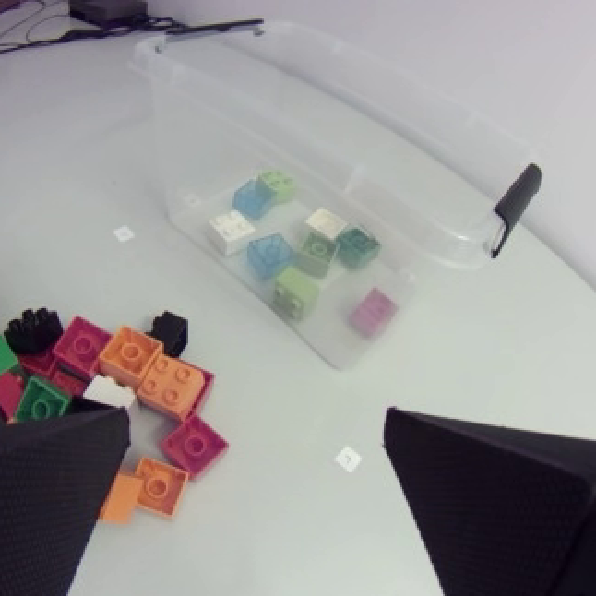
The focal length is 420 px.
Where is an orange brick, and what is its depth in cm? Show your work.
Position in the image: (128, 357)
Endpoints: (107, 345), (150, 367)
Span in the image = √((150 − 107)² + (367 − 345)²) = 48 px
True span ≈ 3.2 cm
Distance = focal length × true span ÷ span in the image = 420 × 3.2 ÷ 48 = 28.0 cm
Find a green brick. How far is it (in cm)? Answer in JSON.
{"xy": [298, 292], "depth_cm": 30.5}
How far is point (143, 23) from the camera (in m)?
0.78
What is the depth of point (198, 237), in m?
0.37
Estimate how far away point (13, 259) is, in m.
0.35
